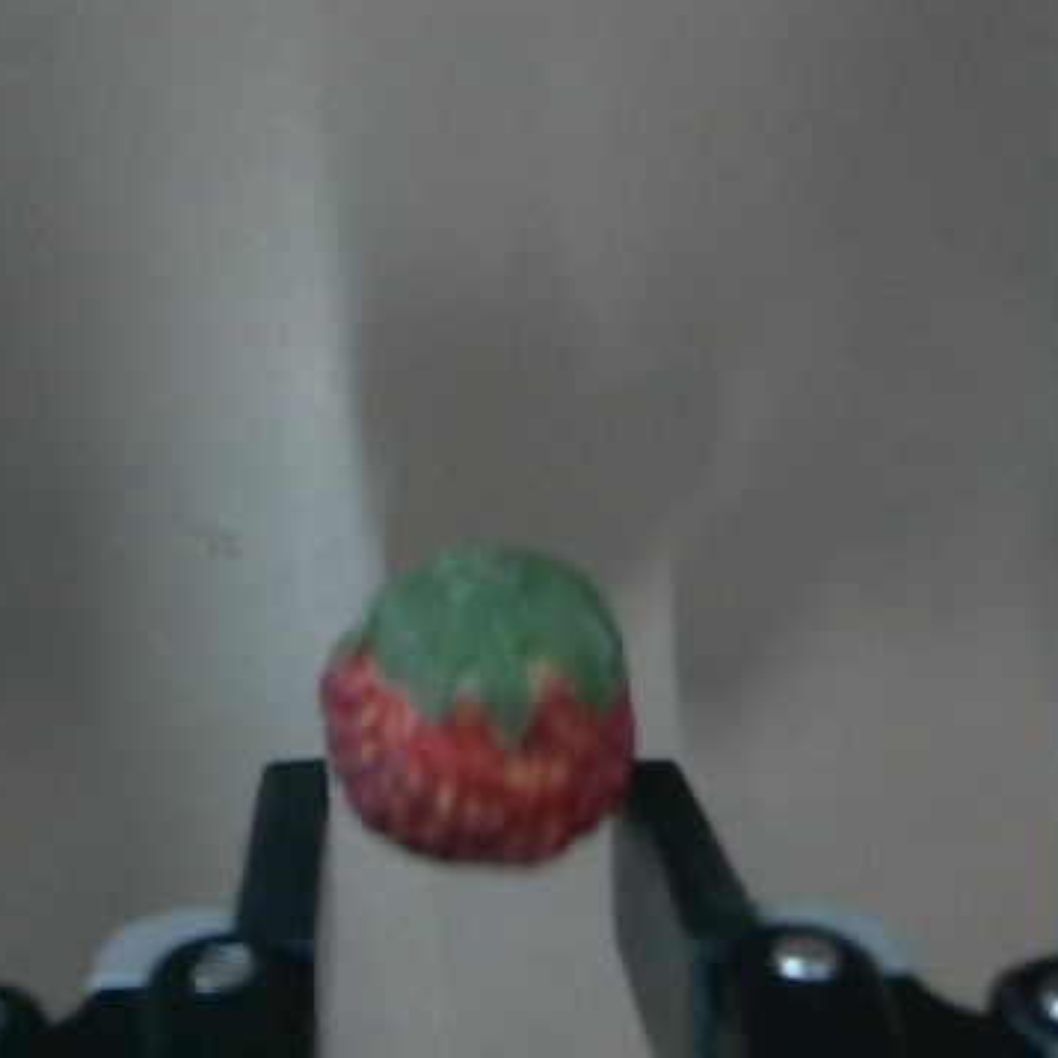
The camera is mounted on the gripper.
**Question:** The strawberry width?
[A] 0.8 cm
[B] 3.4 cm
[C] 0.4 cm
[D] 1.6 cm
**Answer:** B

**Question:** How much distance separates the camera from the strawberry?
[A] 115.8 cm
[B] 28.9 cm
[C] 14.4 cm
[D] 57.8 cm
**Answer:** C

